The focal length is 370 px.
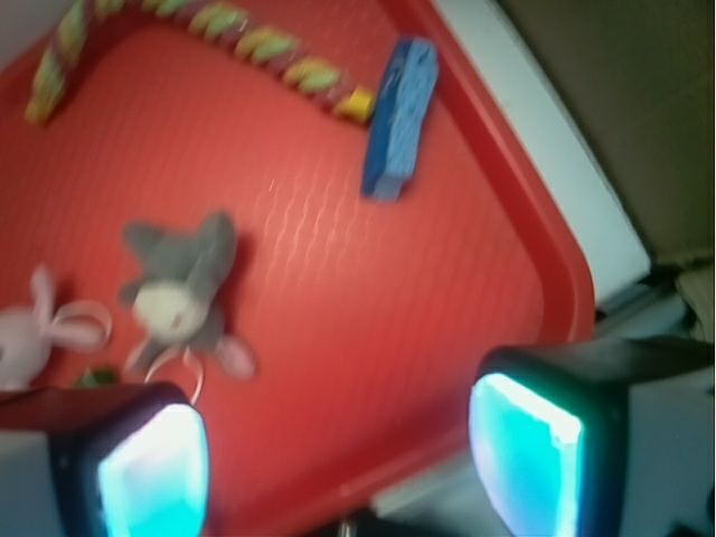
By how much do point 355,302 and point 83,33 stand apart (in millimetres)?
206

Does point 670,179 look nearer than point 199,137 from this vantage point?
Yes

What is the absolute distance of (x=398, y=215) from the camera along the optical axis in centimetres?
19.0

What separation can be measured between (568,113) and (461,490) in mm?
210

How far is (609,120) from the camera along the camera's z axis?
170 millimetres

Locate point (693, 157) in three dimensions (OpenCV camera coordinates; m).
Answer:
(0.145, -0.048, 0.136)

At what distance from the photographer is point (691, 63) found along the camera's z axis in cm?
11.3

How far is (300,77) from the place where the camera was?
0.601ft

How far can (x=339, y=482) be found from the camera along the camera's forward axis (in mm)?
174

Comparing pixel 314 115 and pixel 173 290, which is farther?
pixel 314 115

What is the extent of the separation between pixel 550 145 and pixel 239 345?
19.5cm

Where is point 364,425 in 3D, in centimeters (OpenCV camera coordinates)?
(1.2, 7.7, 18.6)

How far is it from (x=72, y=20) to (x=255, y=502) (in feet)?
0.892

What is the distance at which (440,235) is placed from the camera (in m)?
0.189

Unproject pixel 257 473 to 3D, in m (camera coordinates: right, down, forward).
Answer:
(-0.042, 0.103, 0.186)

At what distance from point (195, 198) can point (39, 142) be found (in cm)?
10.4

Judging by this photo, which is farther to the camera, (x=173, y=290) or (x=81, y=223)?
(x=81, y=223)

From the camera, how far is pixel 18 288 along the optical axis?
196 mm

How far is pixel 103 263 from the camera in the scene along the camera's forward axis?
0.194m

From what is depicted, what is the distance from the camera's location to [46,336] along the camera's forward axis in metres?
0.179

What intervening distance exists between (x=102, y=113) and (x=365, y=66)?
5.88 inches
